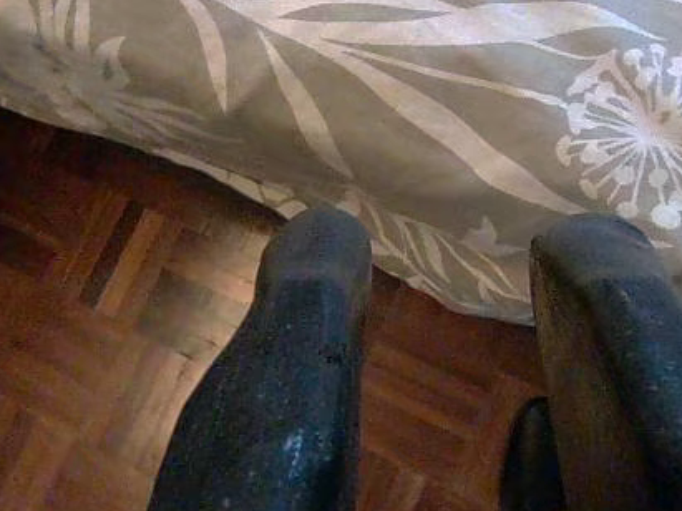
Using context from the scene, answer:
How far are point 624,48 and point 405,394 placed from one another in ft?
1.627

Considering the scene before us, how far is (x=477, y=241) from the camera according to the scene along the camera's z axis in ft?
1.035

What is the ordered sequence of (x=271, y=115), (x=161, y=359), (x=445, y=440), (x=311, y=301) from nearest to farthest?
(x=311, y=301) < (x=271, y=115) < (x=445, y=440) < (x=161, y=359)

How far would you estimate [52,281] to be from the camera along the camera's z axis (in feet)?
2.645

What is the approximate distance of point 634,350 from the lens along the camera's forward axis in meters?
0.063

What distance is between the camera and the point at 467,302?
37.7 centimetres

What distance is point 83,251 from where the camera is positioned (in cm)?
80.4

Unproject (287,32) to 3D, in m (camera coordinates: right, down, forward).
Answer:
(-0.024, -0.102, 0.300)

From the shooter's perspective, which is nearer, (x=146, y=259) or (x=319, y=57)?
(x=319, y=57)

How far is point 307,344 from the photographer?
6.7cm

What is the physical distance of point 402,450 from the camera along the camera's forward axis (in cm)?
69.0

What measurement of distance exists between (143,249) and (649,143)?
2.086 ft

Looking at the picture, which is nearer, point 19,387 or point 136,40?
point 136,40

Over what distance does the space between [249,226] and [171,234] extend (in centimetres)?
9.3

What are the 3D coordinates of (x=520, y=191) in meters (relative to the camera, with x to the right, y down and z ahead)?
(0.076, -0.027, 0.278)

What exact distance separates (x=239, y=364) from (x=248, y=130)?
272mm

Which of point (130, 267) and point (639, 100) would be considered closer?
point (639, 100)

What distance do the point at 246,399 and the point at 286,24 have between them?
0.266 metres

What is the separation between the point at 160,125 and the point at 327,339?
32.3 cm

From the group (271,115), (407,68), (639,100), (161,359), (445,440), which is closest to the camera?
(639,100)

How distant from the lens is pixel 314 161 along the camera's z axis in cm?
32.7

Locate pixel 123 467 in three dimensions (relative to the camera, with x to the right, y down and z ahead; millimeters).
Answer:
(-231, 224, 750)

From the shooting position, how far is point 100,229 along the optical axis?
0.804 m
